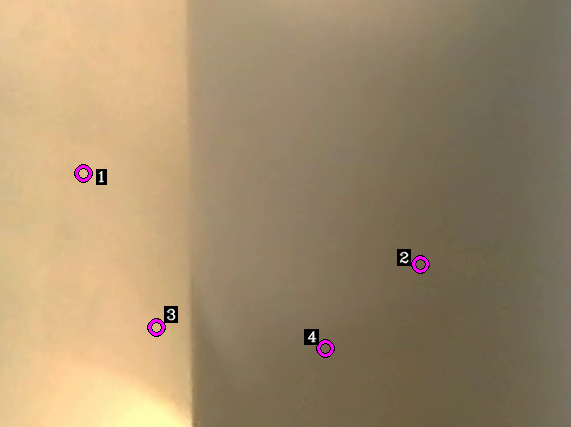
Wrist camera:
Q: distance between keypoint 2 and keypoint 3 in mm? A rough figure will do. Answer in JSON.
{"result_mm": 64}
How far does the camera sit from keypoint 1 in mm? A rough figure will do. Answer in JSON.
{"result_mm": 106}
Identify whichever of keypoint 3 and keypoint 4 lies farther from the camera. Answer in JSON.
{"result": "keypoint 3"}
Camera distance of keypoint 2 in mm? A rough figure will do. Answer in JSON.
{"result_mm": 53}
